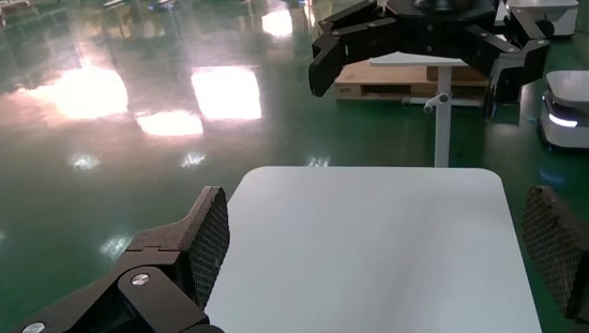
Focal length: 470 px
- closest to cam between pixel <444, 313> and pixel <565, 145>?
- Pixel <444, 313>, by the look of it.
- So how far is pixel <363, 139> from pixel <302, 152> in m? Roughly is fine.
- That's roughly 0.3 metres.
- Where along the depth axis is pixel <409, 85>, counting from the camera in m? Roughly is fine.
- It's about 2.7 metres away.
